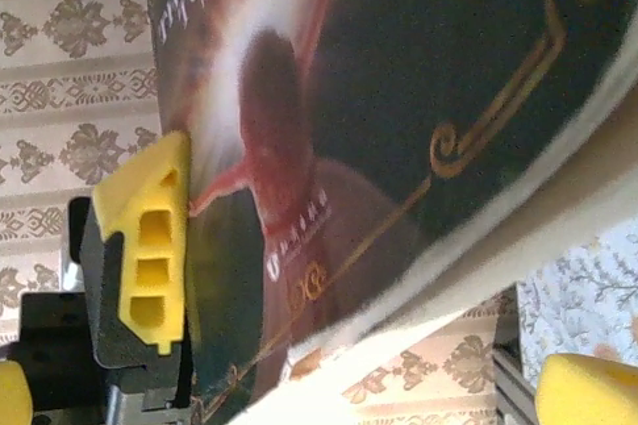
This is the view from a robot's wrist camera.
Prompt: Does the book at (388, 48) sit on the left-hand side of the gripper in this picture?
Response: No

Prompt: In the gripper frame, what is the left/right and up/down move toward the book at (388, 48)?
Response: 0.015 m right / 0.058 m up

